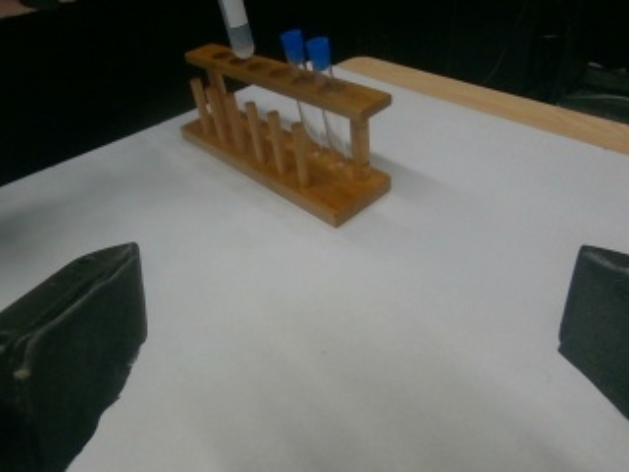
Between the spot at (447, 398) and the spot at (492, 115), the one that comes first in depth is the spot at (447, 398).
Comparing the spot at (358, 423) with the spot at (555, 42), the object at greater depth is the spot at (555, 42).
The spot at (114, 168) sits 43.9 centimetres from the camera.
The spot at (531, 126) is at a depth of 42.2 centimetres.
